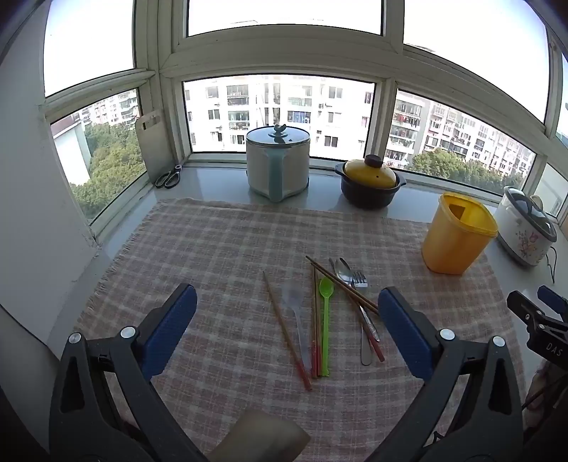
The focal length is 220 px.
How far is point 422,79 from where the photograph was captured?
0.422 m

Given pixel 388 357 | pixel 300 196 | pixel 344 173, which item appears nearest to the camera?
pixel 388 357

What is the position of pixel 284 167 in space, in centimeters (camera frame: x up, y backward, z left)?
(13.2, -49.5, 0.2)

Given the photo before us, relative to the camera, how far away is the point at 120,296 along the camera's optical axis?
321 mm

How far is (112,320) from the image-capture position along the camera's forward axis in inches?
11.01

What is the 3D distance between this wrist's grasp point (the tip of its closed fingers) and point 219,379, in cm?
23.1

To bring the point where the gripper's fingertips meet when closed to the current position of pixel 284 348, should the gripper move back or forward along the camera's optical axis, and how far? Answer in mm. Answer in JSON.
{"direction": "forward", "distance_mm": 154}

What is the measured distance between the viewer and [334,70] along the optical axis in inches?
19.14

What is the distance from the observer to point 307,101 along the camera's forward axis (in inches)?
23.43

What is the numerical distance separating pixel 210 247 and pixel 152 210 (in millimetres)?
247

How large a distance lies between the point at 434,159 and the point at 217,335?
2.729ft

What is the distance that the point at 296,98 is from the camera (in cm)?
59.5

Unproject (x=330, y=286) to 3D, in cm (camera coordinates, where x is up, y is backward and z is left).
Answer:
(-10.6, -36.2, -7.9)

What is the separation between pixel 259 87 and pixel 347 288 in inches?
24.05

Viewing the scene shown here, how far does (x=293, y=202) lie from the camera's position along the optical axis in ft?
1.842

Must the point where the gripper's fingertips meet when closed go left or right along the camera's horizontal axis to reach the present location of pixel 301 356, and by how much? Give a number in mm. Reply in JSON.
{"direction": "right", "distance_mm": 24}

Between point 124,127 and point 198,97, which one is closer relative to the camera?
point 124,127

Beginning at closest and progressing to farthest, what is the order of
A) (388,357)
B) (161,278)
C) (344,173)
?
1. (388,357)
2. (161,278)
3. (344,173)

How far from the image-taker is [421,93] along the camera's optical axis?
479 millimetres

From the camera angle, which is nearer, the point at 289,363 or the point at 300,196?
the point at 289,363

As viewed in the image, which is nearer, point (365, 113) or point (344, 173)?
point (344, 173)

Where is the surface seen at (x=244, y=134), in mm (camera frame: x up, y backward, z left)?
(308, -700, 139)

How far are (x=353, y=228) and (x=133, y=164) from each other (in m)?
0.682

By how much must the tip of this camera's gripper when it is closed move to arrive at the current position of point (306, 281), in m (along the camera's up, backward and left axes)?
(-0.066, -0.245, -0.038)

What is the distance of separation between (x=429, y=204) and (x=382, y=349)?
49.9 cm

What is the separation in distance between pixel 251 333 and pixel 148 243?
0.318 m

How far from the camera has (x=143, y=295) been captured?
0.331 metres
